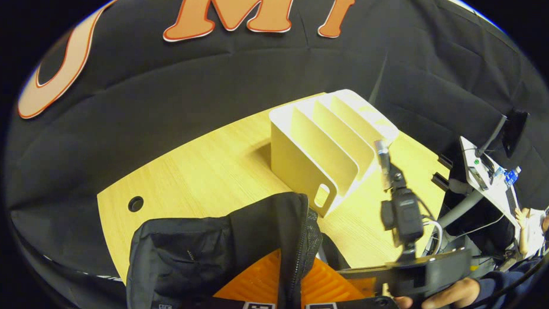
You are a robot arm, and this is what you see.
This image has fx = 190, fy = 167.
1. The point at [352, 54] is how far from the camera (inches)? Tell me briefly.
The depth of the point at [352, 54] is 29.9 inches.
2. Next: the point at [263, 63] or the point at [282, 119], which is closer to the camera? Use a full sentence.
Of the point at [263, 63] and the point at [282, 119], the camera is closer to the point at [282, 119].
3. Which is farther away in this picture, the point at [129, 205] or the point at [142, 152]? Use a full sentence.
Comparing how far the point at [129, 205] and the point at [142, 152] are from the camera, the farther is the point at [142, 152].
